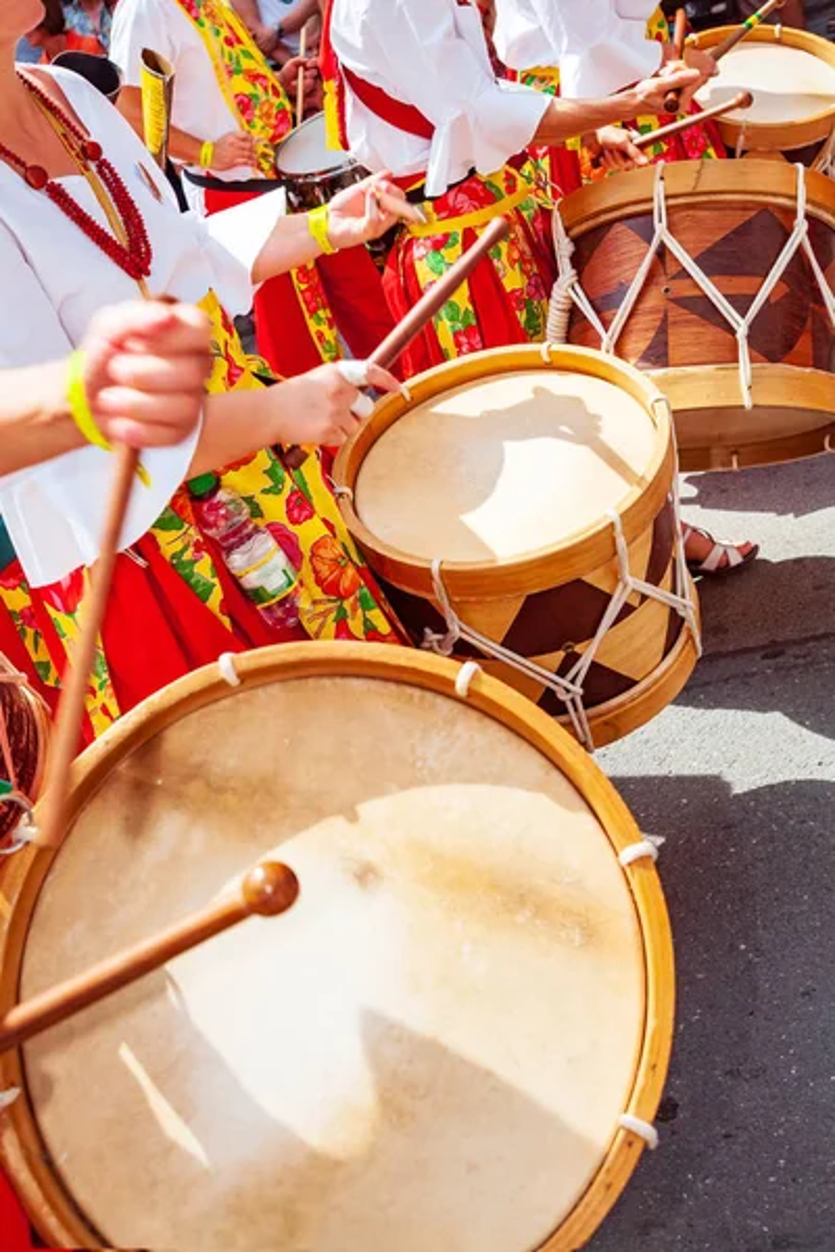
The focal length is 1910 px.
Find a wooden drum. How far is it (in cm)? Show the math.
Position in the image: (535, 531)
Opposite edges: (422, 376), (660, 706)
Size in the image = sqrt((660 - 422)**2 + (706 - 376)**2) = 407 px
True size ~ 43.9 cm
Depth = focal length * true size / size in the image = 1910 * 43.9 / 407 = 206.0 cm
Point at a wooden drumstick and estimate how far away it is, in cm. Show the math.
Position in the image: (84, 656)
Opposite edges: (42, 844), (130, 451)
Size in the image = sqrt((130 - 42)**2 + (844 - 451)**2) = 403 px
True size ~ 28.7 cm
Depth = focal length * true size / size in the image = 1910 * 28.7 / 403 = 136.0 cm
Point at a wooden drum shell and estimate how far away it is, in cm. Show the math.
Position in the image: (552, 568)
Opposite edges: (410, 380), (664, 706)
Size in the image = sqrt((664 - 410)**2 + (706 - 380)**2) = 413 px
True size ~ 44.1 cm
Depth = focal length * true size / size in the image = 1910 * 44.1 / 413 = 203.9 cm
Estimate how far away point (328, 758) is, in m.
1.719
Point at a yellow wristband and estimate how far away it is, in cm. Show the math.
Position in the image: (82, 403)
Opposite edges: (69, 357), (97, 447)
Size in the image = sqrt((97 - 69)**2 + (447 - 357)**2) = 94 px
True size ~ 7.3 cm
Depth = focal length * true size / size in the image = 1910 * 7.3 / 94 = 148.3 cm
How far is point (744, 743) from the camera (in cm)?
248.8
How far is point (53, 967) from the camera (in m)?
1.657
